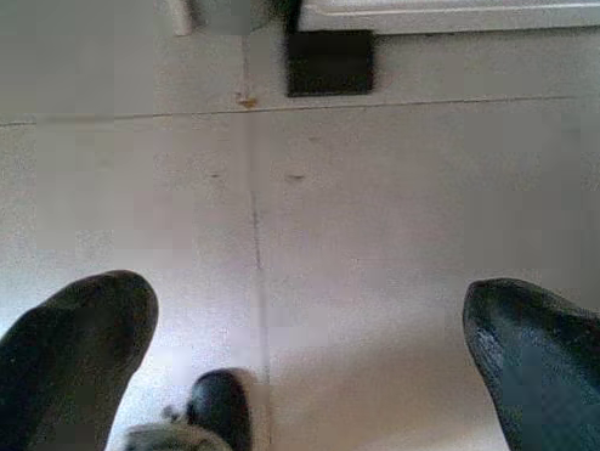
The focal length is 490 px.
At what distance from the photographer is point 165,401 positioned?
571mm

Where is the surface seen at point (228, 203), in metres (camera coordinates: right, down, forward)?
(-0.089, -0.026, 0.609)

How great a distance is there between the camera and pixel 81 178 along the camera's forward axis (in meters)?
0.586

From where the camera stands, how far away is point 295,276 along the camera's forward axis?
612 mm

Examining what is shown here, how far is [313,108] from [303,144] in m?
0.049

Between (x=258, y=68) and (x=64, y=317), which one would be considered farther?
(x=258, y=68)

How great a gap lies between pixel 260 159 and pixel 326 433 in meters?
0.349

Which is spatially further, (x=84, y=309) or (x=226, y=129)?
(x=226, y=129)

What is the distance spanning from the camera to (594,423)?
0.064 metres

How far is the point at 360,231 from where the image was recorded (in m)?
0.629

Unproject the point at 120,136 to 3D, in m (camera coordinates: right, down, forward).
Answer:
(-0.223, -0.110, 0.598)

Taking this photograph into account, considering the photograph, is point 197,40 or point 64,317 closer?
point 64,317

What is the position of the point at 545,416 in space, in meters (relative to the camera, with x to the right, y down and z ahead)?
(0.037, 0.029, 0.074)

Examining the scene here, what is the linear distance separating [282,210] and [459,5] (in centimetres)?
35.8

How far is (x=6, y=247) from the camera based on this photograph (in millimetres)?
566

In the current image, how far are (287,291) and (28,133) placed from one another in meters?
0.375

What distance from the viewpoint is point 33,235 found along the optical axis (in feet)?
1.874

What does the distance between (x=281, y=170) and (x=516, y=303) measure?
54.7 centimetres

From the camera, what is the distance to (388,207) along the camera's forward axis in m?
0.637

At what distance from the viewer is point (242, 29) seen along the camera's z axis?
629 mm

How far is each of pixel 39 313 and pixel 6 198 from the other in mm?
592
